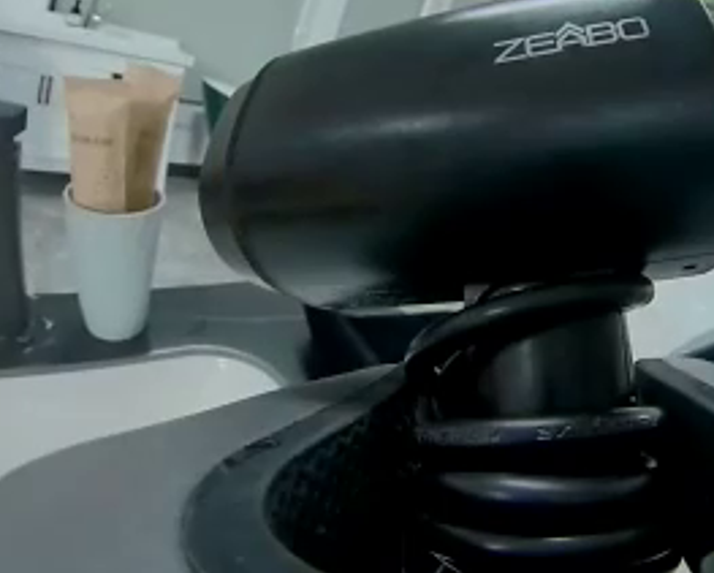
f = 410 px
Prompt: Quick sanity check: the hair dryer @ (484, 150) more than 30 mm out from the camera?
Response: yes

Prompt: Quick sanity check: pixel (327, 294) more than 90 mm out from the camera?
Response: yes

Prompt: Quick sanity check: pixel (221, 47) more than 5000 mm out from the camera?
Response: no

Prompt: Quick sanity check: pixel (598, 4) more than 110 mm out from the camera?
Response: no

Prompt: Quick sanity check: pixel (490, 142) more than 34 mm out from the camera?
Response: yes

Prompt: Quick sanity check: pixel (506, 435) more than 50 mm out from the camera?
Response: yes

